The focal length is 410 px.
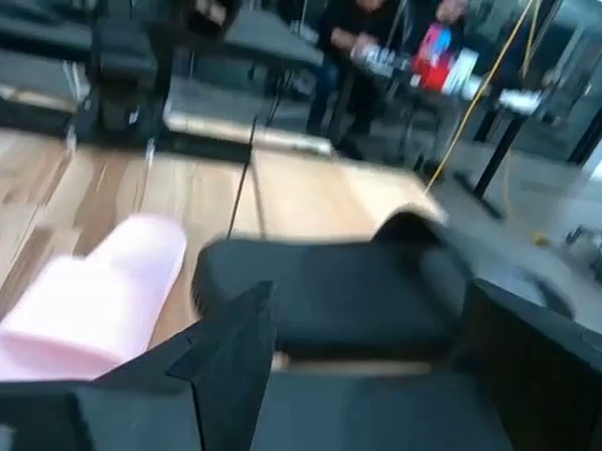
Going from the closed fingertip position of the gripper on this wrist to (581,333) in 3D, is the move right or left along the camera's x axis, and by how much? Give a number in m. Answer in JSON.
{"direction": "right", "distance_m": 0.031}

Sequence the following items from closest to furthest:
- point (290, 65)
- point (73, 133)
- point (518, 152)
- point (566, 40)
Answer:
point (73, 133)
point (290, 65)
point (566, 40)
point (518, 152)

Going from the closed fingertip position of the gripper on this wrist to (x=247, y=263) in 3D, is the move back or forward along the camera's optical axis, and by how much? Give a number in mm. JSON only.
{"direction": "forward", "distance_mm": 121}

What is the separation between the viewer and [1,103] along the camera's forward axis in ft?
2.001

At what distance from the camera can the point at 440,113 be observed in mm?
2903

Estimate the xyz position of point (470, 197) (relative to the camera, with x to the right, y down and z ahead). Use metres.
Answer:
(1.431, -0.237, 3.305)

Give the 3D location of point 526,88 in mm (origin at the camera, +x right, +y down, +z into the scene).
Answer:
(1640, -1002, 2813)

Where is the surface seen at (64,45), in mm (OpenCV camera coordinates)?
(-465, -356, 844)

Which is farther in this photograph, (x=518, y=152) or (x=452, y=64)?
(x=518, y=152)

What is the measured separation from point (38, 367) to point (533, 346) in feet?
1.169

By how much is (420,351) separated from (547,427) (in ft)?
0.551

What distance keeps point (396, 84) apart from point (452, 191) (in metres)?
1.283

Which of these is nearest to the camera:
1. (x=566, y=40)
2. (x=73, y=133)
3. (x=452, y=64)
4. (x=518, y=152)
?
(x=73, y=133)

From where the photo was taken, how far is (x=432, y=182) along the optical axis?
128.59 inches

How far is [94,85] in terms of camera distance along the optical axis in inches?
24.35

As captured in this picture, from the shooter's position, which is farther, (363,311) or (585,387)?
(363,311)

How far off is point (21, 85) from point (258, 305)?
873mm

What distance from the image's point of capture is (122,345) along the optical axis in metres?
0.328

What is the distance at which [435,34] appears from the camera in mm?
2611

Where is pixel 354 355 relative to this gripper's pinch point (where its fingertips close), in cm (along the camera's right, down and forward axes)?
(0.9, 5.1, 11.0)

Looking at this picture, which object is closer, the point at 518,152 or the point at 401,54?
the point at 401,54

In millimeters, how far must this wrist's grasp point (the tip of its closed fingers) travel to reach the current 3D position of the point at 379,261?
164

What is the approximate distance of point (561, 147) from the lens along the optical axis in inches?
198.54

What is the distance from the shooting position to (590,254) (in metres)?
2.872

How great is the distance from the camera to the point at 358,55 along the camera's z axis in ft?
8.251

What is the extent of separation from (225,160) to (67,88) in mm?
355

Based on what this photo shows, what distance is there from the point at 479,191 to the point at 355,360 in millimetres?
3453
